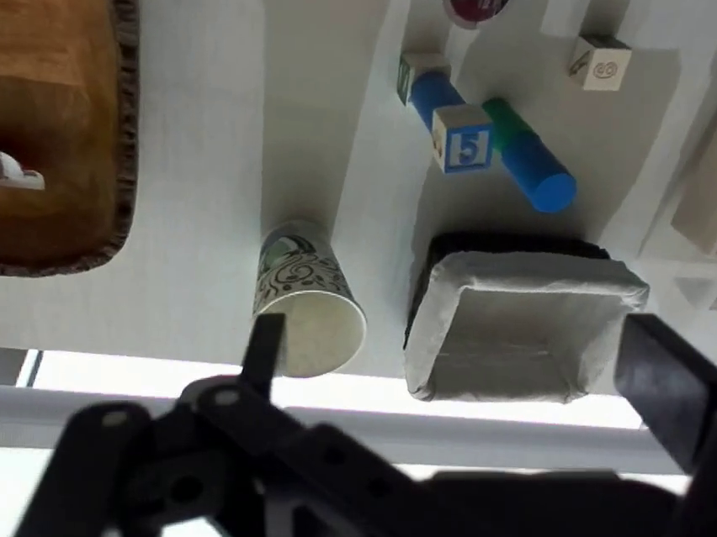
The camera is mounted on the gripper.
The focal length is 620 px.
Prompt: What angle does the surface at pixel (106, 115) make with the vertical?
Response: 35 deg

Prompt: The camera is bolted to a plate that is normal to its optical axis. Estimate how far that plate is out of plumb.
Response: 52 deg

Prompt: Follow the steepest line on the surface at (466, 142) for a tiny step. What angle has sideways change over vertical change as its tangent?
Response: 86 deg

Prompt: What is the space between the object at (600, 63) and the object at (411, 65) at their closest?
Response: 4.0 inches

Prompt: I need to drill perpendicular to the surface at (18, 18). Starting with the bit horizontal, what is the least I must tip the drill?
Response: 89 deg

